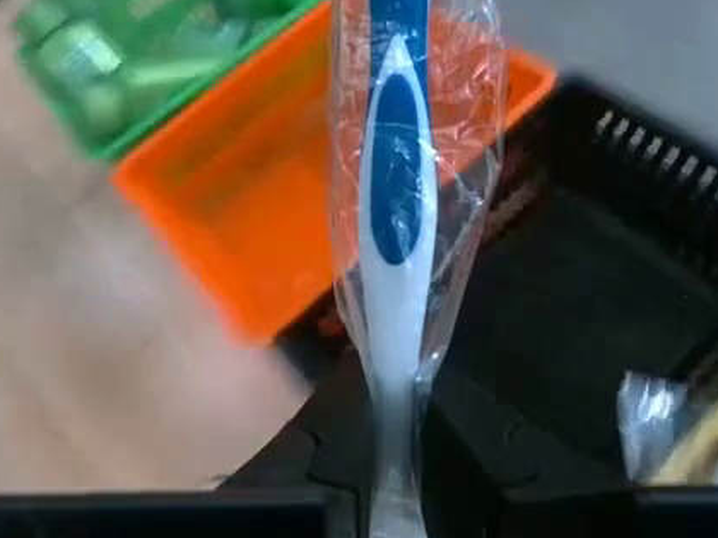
camera proximity the orange bin at (247, 207) vs the black bin at (606, 292) - The black bin.
the white-blue toothbrush at (382, 224) depth from viewpoint - 8.3 cm.
nearest pick (point (84, 11), point (383, 198)) - Point (383, 198).
point-to-point distance the orange bin at (247, 207)–the black bin at (606, 292) - 16.9 cm.
point (455, 467) distance from the white-blue toothbrush at (382, 224) - 3.6 cm.
farther from lens, point (101, 484) or point (294, 192) - Point (294, 192).
measured depth of point (455, 467) - 7.1 cm.
